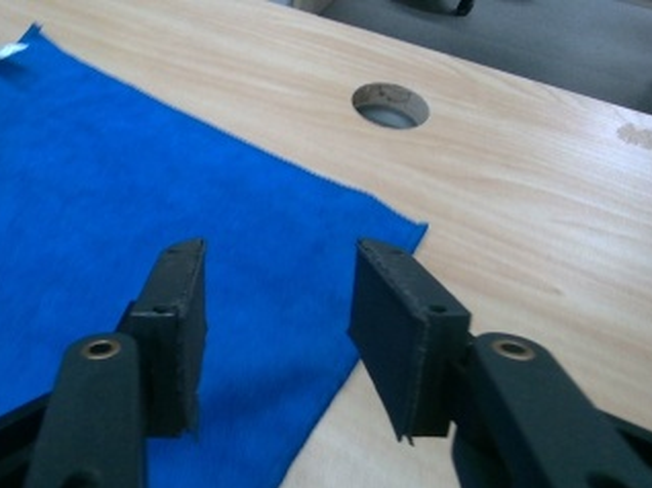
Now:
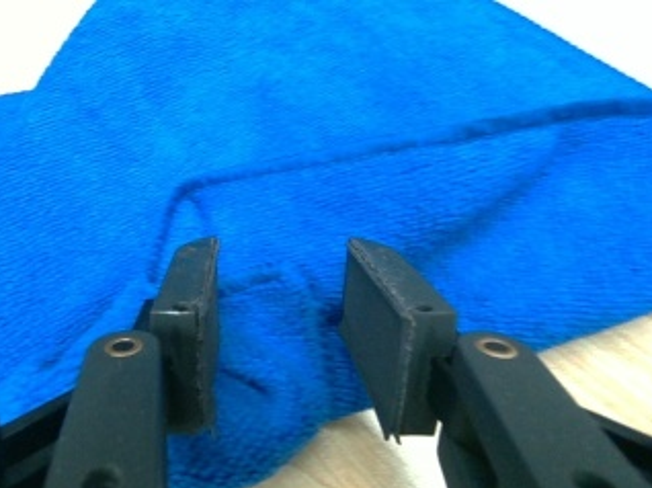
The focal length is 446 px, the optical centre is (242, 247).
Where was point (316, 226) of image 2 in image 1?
[48, 246]
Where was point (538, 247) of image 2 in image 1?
hidden
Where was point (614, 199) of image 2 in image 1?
[233, 210]
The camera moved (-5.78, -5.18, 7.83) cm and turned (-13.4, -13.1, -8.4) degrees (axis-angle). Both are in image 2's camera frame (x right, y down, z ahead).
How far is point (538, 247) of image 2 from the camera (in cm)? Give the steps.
Match in image 1: hidden, so can't triangulate
Estimated depth: about 10.9 cm
